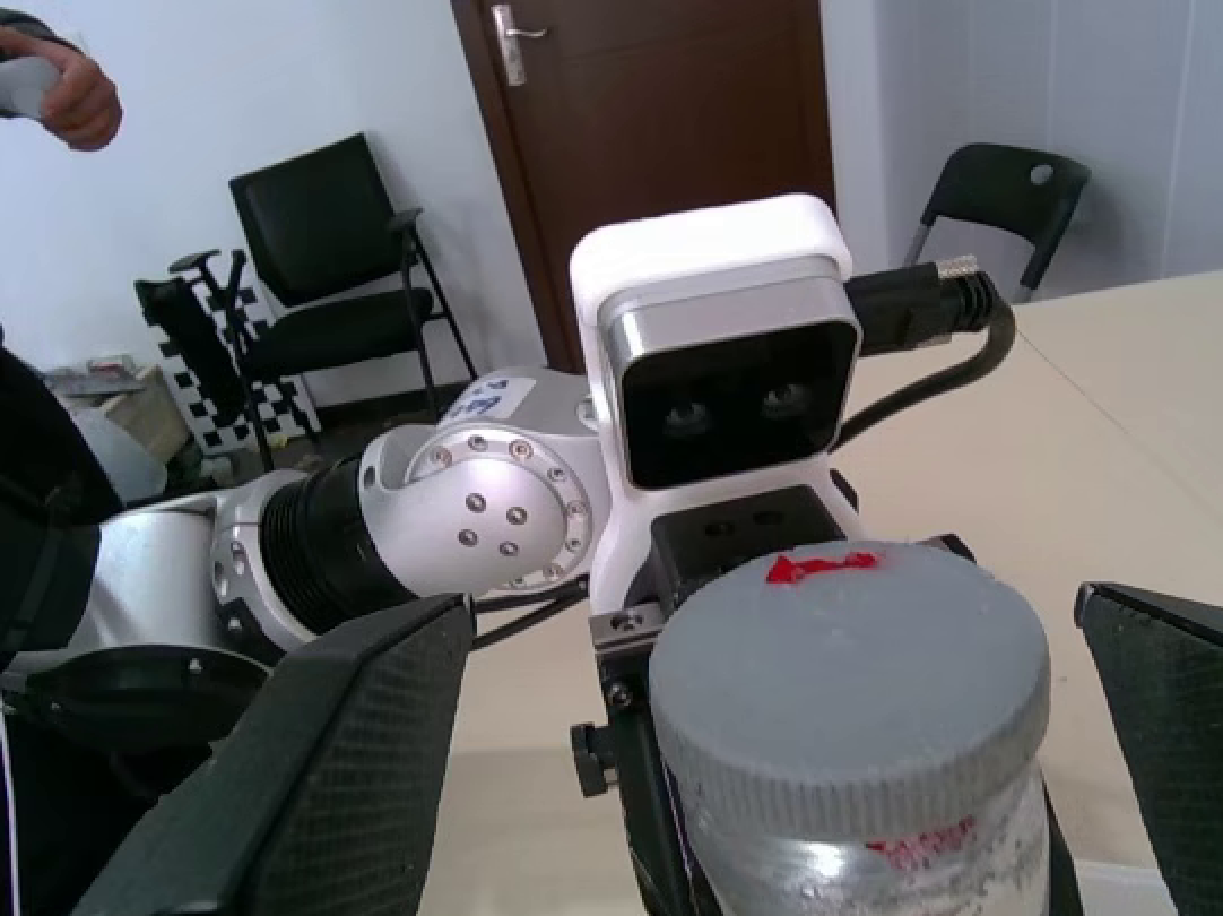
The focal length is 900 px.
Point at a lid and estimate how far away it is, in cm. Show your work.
Pixel: (851, 679)
Endpoints: (652, 690), (1047, 690)
Size in pixels = 1047 - 652 = 395 px
Real size: about 4.2 cm
Depth = focal length * real size / size in pixels = 900 * 4.2 / 395 = 9.6 cm
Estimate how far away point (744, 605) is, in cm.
10.9
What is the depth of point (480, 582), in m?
0.27
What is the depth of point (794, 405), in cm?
16.1
